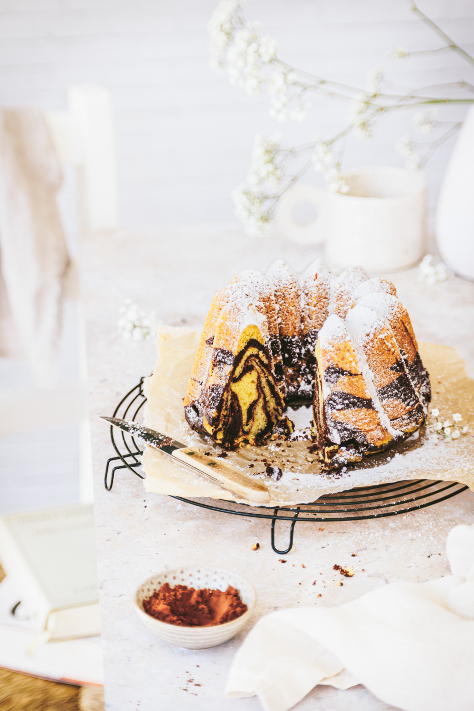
[request] What distance is there between the white ceramic bowl at (196, 582) and the wire rack foot at (291, 531) (centimetres)? Answer in JSON.
[reply] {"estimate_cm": 8.7}
[request] Which sits in front relative to the camera, the point at (382, 301) or the white ceramic bowl? Answer in JSON.
[reply] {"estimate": "white ceramic bowl"}
[request] Find the distance between the wire rack foot at (291, 531) and the camera. In centimetres, please. Answer in JSON.
[reply] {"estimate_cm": 74.4}
